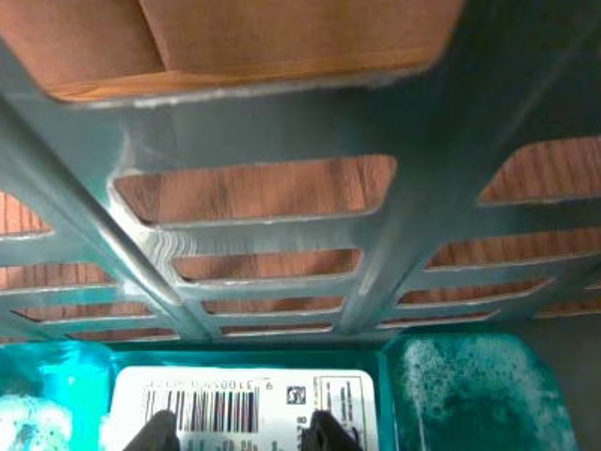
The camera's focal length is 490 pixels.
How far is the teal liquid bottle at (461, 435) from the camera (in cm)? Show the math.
Real size ≈ 3.6 cm
Edge pixels: (396, 437), (573, 432)
Size in the image = √((573 - 396)² + (437 - 432)²) = 177 px
Distance = focal length · real size / size in the image = 490 · 3.6 / 177 = 10.0 cm
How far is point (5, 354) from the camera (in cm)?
11.4
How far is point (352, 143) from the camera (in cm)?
4.8
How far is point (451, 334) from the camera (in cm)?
11.1
